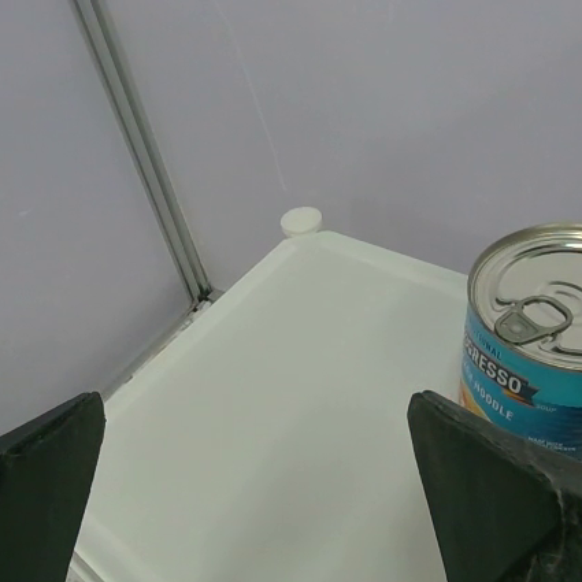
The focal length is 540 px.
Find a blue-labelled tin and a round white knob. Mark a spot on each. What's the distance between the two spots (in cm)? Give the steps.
Blue-labelled tin: pixel (581, 308), depth ≈ 21.9 cm
Round white knob: pixel (299, 222), depth ≈ 45.4 cm
Difference across the image ≈ 13.0 cm
Depth difference = 45.4 - 21.9 = 23.5 cm
Straight-line distance = √(difference across the image² + depth difference²) = √(13.0² + 23.5²) = 26.9 cm
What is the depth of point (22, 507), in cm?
9.9
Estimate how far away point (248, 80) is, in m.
0.566
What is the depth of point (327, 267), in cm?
41.7
